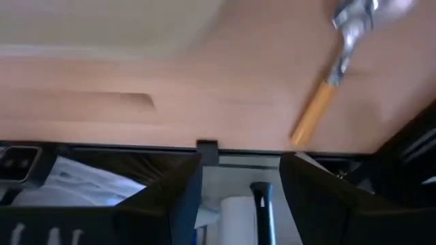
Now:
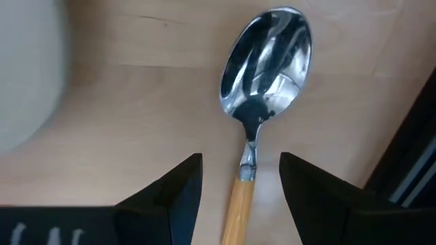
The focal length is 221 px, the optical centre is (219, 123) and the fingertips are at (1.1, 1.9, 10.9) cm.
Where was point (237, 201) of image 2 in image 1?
[318, 100]
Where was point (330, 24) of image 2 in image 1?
out of view
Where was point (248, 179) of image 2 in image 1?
[334, 83]
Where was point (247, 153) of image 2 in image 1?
[337, 62]
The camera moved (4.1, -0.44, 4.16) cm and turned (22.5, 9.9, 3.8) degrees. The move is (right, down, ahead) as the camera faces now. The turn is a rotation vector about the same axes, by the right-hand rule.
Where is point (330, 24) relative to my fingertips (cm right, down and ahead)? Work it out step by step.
Same point in image 1: out of view, so can't triangulate
Estimated depth ≈ 9.6 cm
Right of the camera = (x − centre x) × depth / focal length = (330 − 219) × 9.6 / 221 = 4.8 cm
Down from the camera = (y − centre y) × depth / focal length = (24 − 123) × 9.6 / 221 = -4.3 cm
From the fingertips = (right, down, depth) − fingertips = (4.8, -4.3, 9.6) − (1.1, 1.9, 10.9) = (3.7, -6.2, -1.3) cm
Would the fingertips close on that exact spot? no
